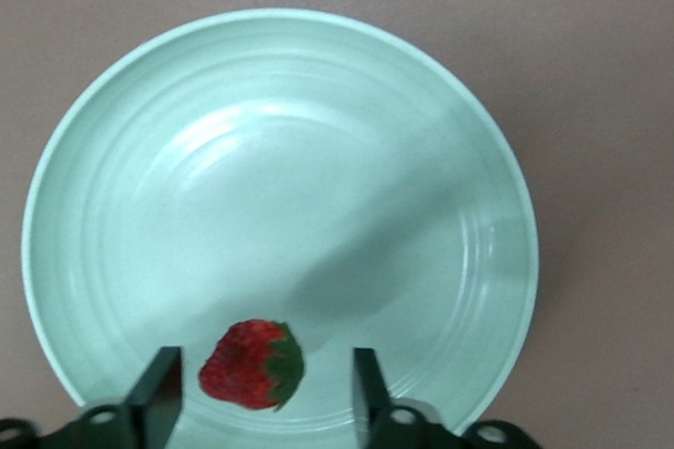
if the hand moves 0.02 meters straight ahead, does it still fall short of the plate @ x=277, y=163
yes
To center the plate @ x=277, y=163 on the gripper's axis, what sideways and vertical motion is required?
right: 0.002 meters, then up: 0.070 meters
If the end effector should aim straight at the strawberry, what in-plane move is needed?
left: 0.004 meters, then up: 0.005 meters
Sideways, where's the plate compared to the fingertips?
right: 0.002 meters
